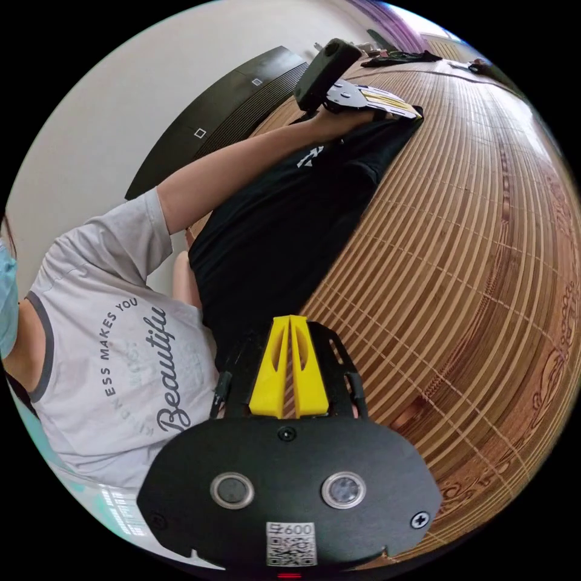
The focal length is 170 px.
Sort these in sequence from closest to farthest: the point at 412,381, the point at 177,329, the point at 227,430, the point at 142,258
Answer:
the point at 227,430, the point at 412,381, the point at 142,258, the point at 177,329

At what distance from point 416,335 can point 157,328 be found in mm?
436

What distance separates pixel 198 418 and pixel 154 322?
197 millimetres

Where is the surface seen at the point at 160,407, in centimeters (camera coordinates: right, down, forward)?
(-20.5, 17.7, 19.3)

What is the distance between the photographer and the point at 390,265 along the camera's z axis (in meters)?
0.254

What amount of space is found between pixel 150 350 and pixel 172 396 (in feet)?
0.285

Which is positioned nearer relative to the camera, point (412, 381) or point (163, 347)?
point (412, 381)

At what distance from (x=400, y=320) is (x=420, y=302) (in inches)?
1.63

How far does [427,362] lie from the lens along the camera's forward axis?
0.171 m

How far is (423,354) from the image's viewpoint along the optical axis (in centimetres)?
18.0

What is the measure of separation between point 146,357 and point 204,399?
0.431 feet

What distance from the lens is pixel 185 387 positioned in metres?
0.249

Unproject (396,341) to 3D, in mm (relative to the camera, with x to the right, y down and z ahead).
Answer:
(161, 65, 215)

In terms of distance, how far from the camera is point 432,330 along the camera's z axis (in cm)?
18.0

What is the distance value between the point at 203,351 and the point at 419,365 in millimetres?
393

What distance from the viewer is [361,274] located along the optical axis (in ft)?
0.936

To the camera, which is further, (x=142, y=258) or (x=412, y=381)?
(x=142, y=258)

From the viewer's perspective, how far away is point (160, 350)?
0.248 meters

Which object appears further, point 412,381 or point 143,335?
point 143,335

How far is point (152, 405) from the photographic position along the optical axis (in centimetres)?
18.5

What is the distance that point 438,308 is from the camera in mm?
181

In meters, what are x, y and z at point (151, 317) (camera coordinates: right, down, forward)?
(-0.262, 0.039, 0.265)

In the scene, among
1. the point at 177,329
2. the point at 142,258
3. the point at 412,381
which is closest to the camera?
the point at 412,381
